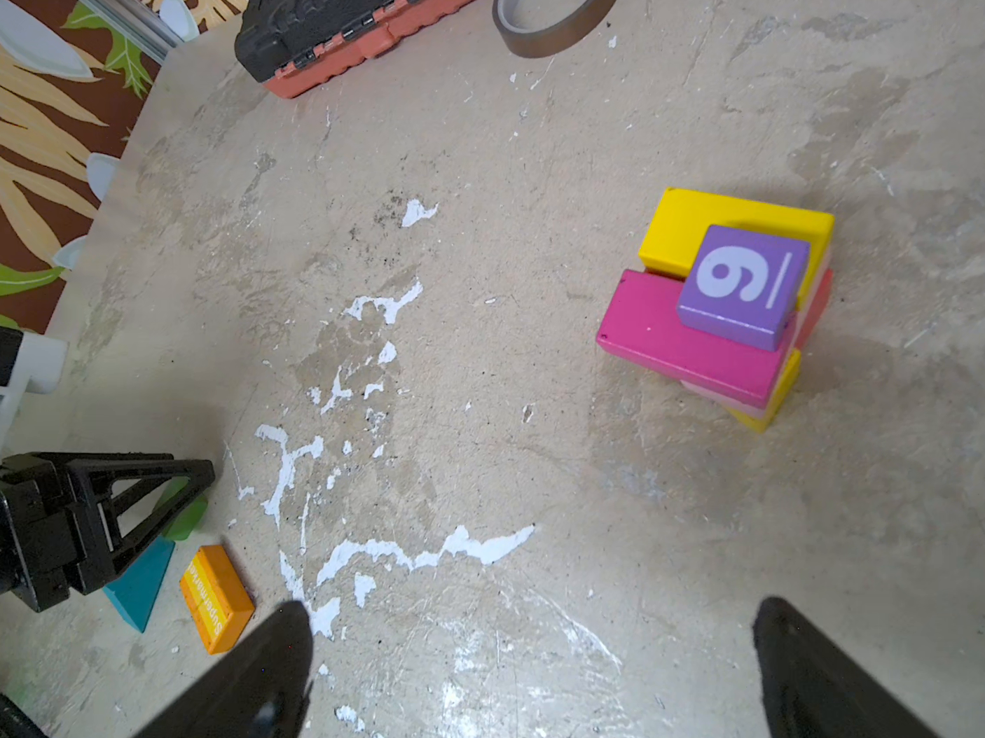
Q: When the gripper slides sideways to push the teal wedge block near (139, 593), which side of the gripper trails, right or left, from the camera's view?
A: right
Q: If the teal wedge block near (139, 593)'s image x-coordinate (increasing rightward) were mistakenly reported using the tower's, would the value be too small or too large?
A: too large
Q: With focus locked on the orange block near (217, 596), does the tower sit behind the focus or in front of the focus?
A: in front of the focus
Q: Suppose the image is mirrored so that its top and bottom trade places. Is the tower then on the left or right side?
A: right
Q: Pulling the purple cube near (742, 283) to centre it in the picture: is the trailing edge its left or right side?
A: right
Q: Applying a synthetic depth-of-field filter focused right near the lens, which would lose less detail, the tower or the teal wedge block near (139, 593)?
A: the tower
